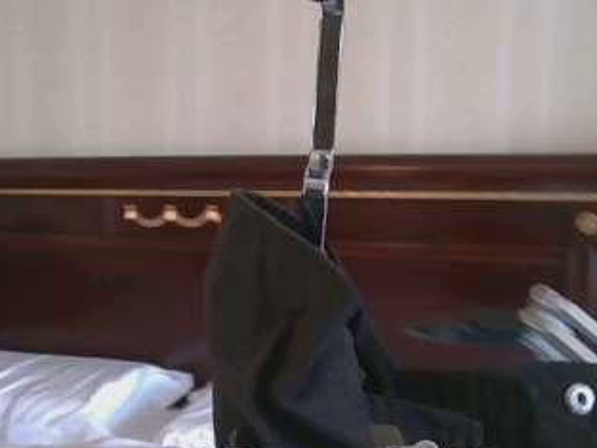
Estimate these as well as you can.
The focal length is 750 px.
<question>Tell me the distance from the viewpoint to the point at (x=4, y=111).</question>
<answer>2.05 meters from the camera.</answer>
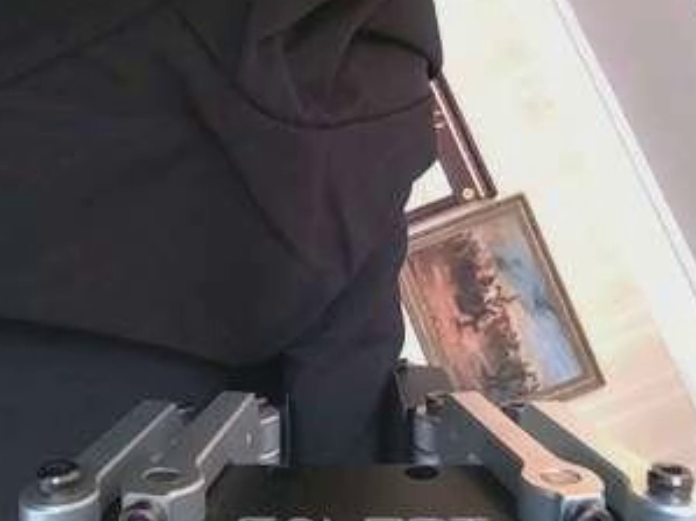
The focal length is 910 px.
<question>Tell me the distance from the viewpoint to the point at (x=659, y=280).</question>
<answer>3.72 meters from the camera.</answer>
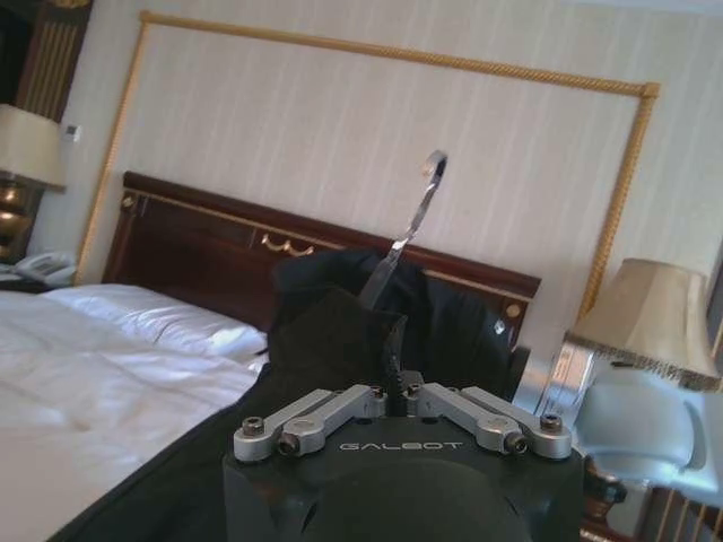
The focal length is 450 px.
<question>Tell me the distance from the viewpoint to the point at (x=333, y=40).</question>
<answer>1.98 meters from the camera.</answer>
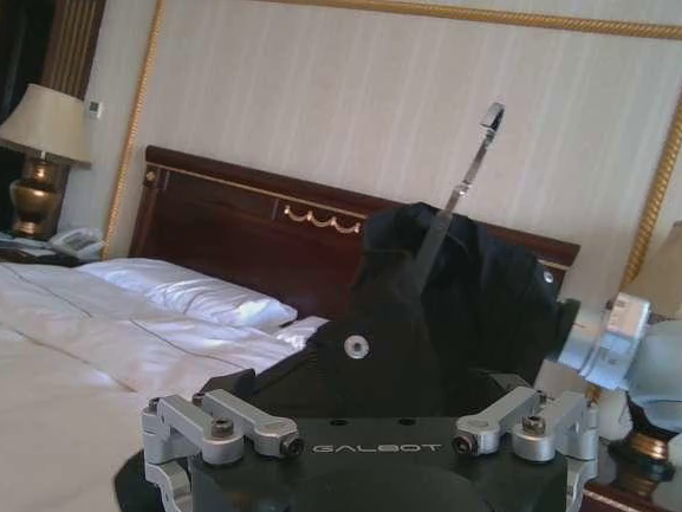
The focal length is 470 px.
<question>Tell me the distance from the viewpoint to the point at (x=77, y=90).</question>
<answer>2.52 meters from the camera.</answer>
